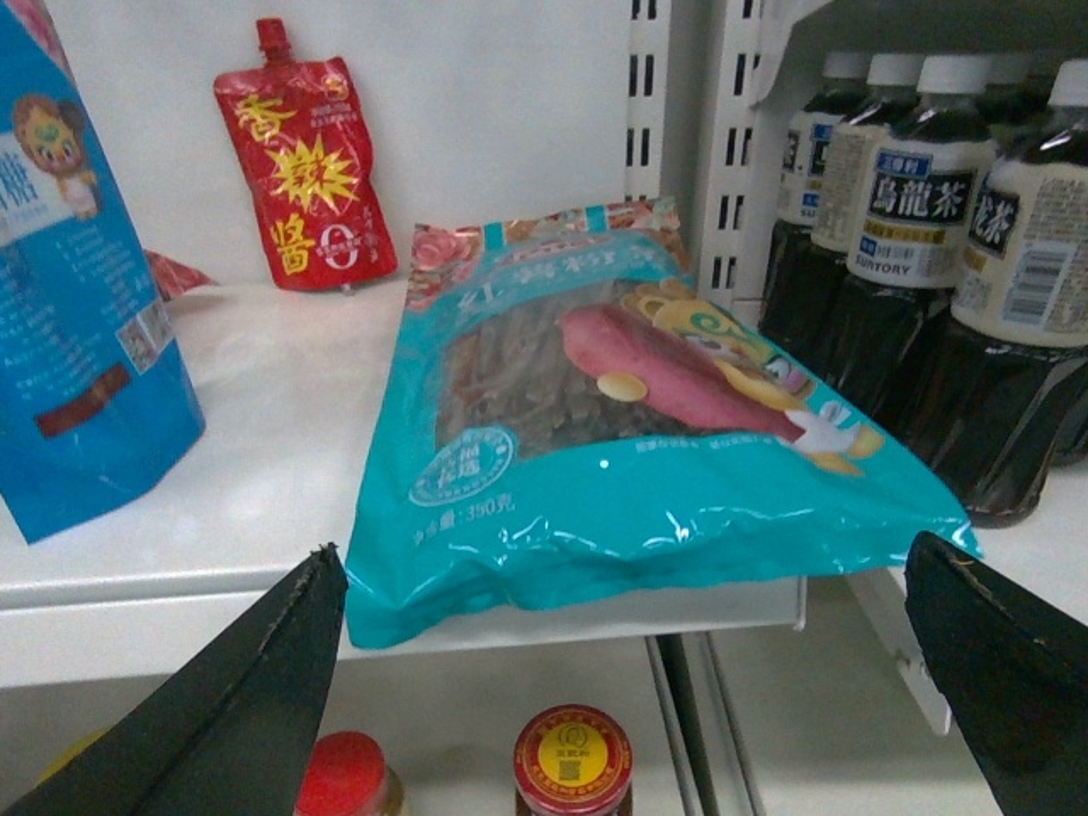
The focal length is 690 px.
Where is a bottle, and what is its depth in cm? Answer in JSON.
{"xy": [1007, 374], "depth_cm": 30.4}
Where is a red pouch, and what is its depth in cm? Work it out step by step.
Location: (293, 114)
Edges: (243, 172), (368, 133)
Apparent span = sqrt((368 - 243)^2 + (172 - 133)^2) = 131 px
Real span: about 9.1 cm
Distance = focal length * real span / apparent span = 690 * 9.1 / 131 = 47.9 cm
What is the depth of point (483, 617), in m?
0.241
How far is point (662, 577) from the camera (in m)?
0.220
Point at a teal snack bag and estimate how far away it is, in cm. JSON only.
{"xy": [590, 437], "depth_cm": 24.6}
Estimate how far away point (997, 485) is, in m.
0.330
